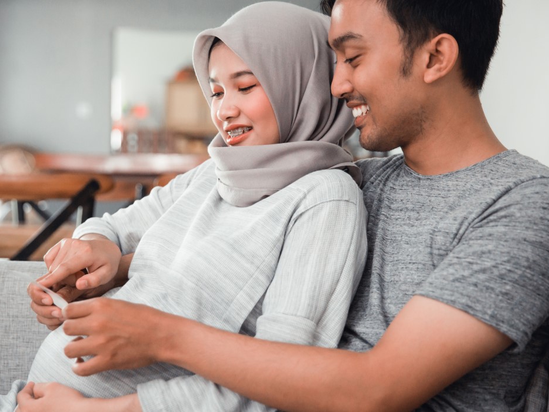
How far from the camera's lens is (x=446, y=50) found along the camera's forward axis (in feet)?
3.55

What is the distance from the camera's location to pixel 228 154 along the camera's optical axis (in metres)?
1.15

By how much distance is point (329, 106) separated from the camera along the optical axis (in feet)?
4.20

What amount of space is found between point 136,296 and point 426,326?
502 mm

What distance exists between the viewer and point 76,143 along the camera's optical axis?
8.14m

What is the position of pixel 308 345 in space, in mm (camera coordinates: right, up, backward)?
(48, -202, -871)

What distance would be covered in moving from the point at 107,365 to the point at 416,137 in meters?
0.68

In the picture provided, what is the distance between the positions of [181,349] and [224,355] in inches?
2.6

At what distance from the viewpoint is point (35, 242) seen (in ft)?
6.93

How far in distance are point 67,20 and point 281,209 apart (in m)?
8.01

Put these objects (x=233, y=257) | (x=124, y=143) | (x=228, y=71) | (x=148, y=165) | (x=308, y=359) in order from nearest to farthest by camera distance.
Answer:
1. (x=308, y=359)
2. (x=233, y=257)
3. (x=228, y=71)
4. (x=148, y=165)
5. (x=124, y=143)

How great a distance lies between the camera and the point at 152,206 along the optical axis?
4.54 ft

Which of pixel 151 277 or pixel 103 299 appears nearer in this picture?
pixel 103 299

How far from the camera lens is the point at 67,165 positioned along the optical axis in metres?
5.33

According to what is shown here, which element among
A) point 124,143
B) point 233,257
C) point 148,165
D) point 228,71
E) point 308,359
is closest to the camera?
point 308,359

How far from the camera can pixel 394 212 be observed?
1.09 metres

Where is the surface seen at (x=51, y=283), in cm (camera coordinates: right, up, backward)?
(-40, -14, -108)

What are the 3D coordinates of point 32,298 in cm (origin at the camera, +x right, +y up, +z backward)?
(-43, -17, -106)

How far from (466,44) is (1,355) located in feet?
3.85

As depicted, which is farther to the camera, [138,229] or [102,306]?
[138,229]

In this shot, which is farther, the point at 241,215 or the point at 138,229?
the point at 138,229

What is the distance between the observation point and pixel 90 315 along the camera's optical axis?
85 centimetres

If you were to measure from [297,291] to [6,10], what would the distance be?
8.37 m
